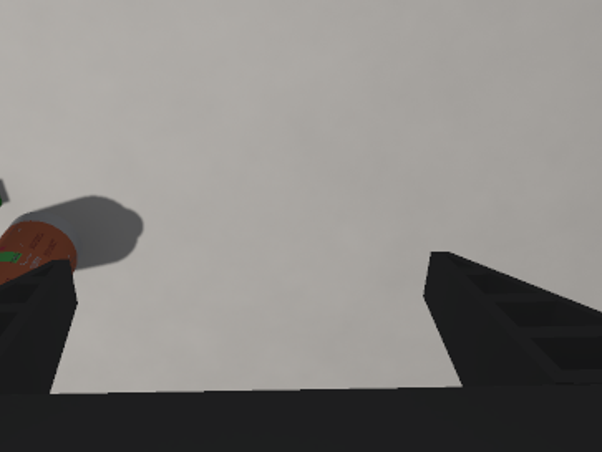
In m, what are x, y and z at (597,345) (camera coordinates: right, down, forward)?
(0.045, 0.018, 0.089)

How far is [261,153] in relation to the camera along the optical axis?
0.377 metres

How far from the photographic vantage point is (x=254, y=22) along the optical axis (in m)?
0.328

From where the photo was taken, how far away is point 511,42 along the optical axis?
1.171 ft

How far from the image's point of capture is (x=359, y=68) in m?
0.353

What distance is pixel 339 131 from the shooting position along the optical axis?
37.6 centimetres

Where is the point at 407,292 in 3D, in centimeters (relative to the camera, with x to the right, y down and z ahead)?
(8.7, 5.5, 46.0)

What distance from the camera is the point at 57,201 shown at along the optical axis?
1.240 ft

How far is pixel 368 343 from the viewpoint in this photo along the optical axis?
1.598 ft

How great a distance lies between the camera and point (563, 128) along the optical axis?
1.296 ft

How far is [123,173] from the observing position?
0.372m
